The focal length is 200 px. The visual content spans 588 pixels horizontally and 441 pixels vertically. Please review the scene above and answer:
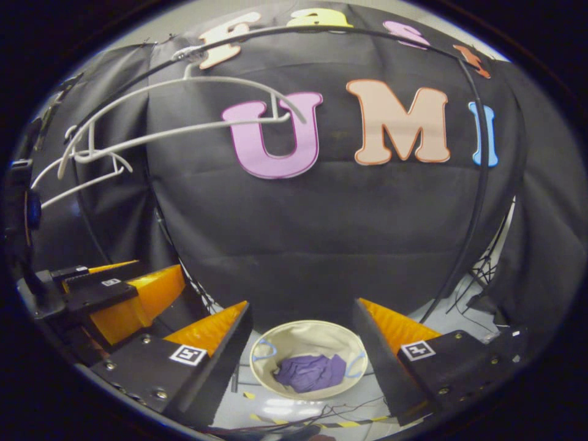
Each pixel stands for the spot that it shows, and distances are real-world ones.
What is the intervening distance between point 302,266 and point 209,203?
41.2 centimetres

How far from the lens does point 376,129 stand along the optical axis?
46.6cm

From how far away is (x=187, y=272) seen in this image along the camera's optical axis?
71.6 centimetres

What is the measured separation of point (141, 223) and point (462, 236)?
4.199 feet

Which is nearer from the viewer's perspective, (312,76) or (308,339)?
(312,76)

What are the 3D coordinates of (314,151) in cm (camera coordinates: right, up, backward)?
(5.8, 22.5, -53.1)

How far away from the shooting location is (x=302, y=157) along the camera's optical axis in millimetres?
544

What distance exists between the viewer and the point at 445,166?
19.36 inches

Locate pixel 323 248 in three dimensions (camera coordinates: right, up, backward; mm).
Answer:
(100, -106, -647)

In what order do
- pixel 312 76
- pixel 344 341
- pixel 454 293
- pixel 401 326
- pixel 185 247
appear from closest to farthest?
pixel 401 326 < pixel 312 76 < pixel 344 341 < pixel 185 247 < pixel 454 293

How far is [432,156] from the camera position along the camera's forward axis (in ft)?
1.58

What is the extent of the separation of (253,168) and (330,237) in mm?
350

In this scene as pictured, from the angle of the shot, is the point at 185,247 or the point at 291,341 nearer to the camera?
the point at 291,341

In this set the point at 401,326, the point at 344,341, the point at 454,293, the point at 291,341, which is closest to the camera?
the point at 401,326

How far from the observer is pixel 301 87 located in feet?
1.44

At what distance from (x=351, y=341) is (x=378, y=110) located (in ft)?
2.60

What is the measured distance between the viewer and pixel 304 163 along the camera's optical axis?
55.1cm

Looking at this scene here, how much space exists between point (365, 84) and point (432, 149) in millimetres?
307

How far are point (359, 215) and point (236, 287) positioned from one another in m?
0.58

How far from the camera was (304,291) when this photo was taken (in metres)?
0.72

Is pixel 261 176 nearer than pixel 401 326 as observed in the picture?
No

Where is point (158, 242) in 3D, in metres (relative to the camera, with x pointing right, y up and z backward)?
(-0.528, -0.091, -0.626)

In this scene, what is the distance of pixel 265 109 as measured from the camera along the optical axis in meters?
0.48
